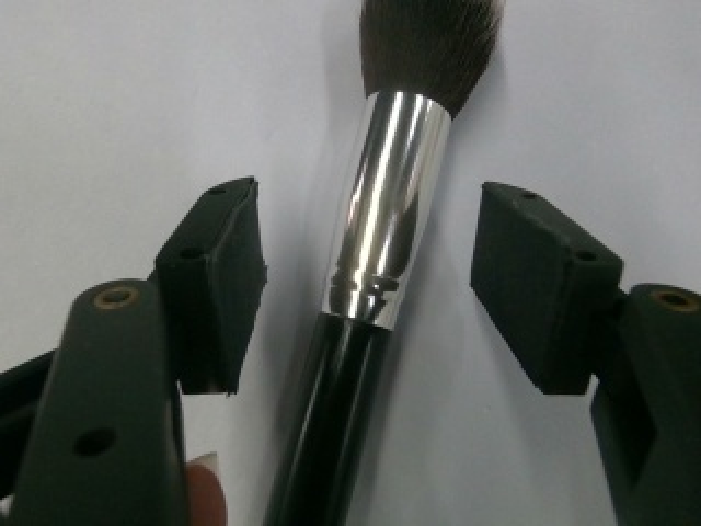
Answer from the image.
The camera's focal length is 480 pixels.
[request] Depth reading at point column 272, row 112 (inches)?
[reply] 5.0
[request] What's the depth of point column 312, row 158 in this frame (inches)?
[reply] 4.9
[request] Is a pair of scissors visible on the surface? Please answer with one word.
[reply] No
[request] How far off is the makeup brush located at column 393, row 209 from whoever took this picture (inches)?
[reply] 4.1
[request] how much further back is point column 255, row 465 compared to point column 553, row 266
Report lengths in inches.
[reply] 1.3
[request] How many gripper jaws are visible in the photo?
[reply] There are two gripper jaws visible.
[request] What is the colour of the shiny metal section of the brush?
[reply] The metal section of the brush is silver.
